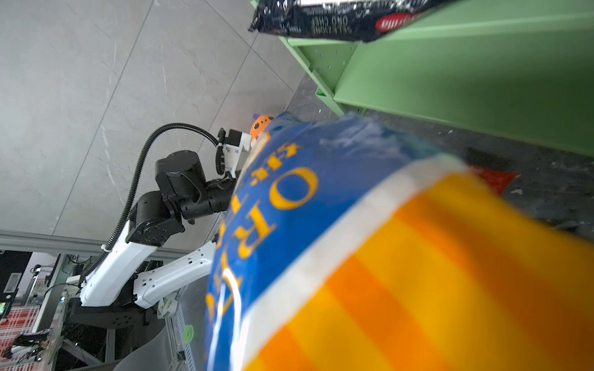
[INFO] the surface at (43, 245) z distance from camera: 564 millimetres
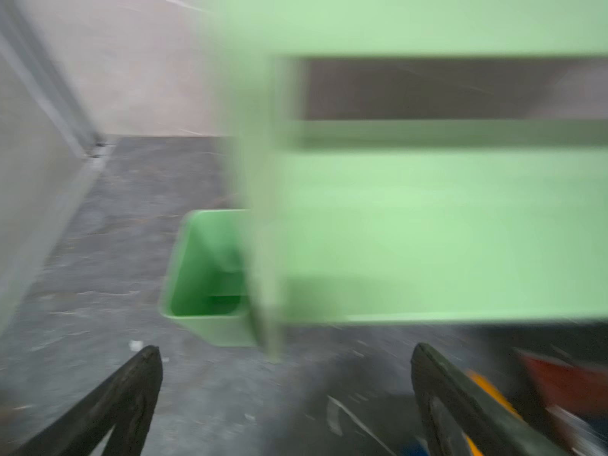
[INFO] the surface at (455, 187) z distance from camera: 227 millimetres
